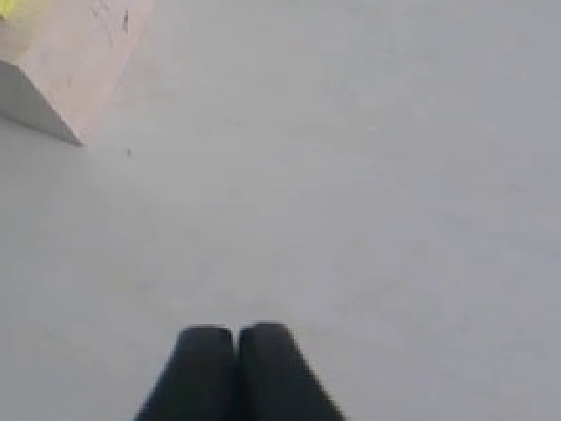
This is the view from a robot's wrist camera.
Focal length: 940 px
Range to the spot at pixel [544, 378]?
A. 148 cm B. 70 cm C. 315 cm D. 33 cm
D

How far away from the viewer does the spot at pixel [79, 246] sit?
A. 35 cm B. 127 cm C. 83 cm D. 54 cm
A

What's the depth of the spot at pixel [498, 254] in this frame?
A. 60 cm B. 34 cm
B

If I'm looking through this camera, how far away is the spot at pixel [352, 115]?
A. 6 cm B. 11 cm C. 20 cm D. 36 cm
D

